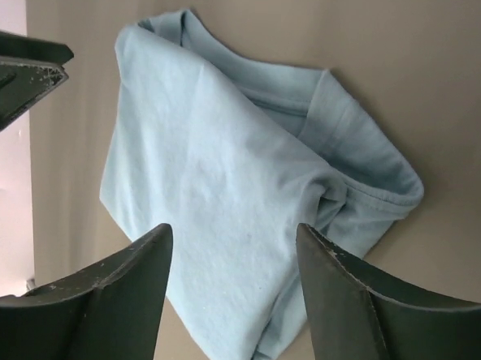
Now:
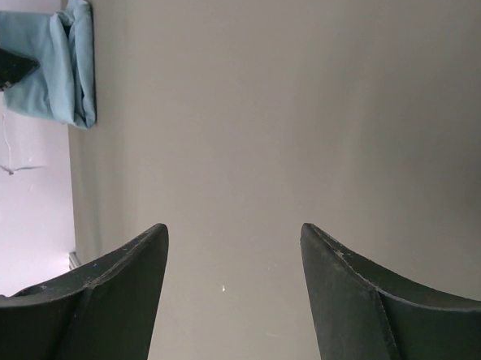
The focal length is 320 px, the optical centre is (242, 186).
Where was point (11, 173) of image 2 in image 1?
out of view
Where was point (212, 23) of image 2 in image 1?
hidden
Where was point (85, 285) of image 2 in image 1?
on the gripper
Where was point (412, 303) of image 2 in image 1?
on the gripper
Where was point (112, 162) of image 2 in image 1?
[79, 194]
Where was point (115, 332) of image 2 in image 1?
on the gripper
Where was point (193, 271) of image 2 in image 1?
[166, 318]
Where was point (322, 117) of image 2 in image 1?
hidden
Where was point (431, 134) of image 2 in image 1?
[406, 224]
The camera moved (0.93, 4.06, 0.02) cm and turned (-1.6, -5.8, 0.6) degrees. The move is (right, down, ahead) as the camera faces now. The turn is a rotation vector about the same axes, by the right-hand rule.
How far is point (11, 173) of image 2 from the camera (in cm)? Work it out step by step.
Match in image 1: out of view, so can't triangulate
Depth by eye ≈ 73.2 cm
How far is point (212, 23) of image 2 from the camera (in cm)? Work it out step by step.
Match in image 1: hidden, so can't triangulate
Depth by eye ≈ 27.7 cm
